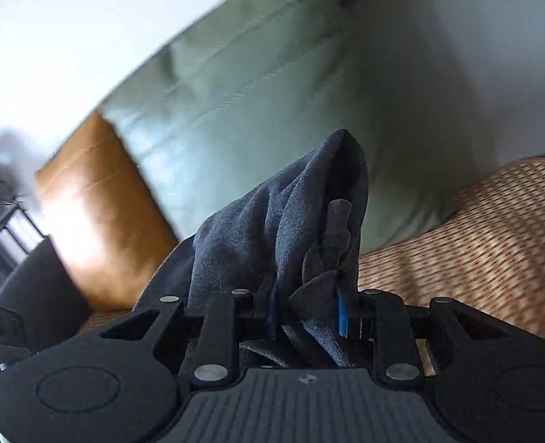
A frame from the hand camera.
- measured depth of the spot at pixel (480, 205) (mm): 368
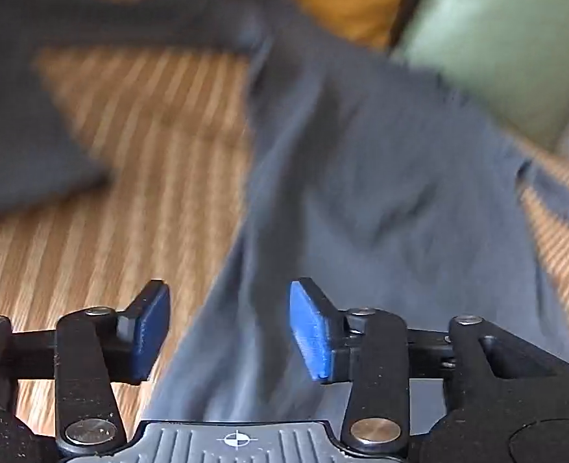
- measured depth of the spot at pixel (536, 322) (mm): 429
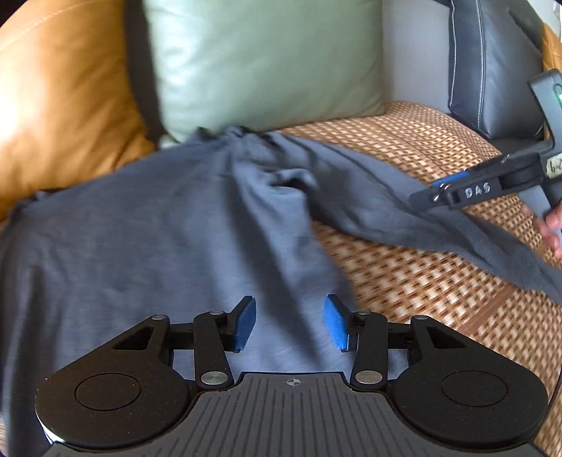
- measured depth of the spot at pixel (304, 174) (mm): 276
